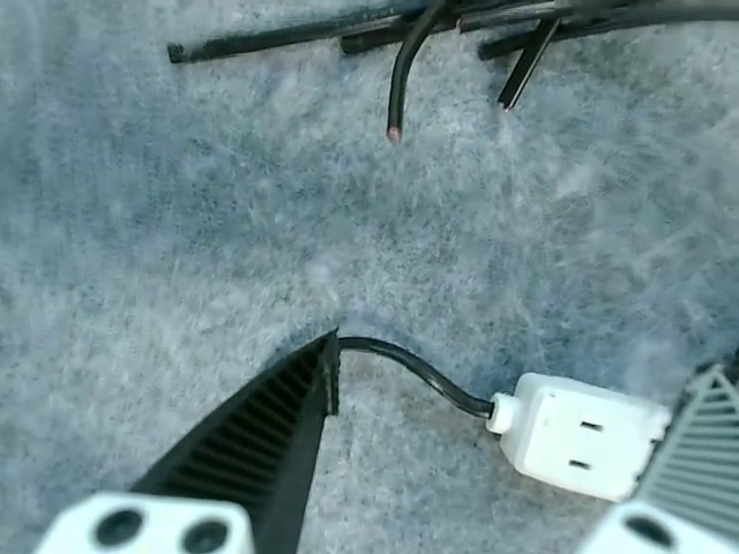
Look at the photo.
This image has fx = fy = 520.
range to point x=460, y=410: 6.9 inches
sensor-to-point x=658, y=162 distance: 6.7 inches
point x=501, y=458 observed depth: 6.7 inches
estimated depth of point x=582, y=91: 7.0 inches
point x=314, y=327 camera distance: 7.6 inches
point x=572, y=532 camera distance: 6.4 inches
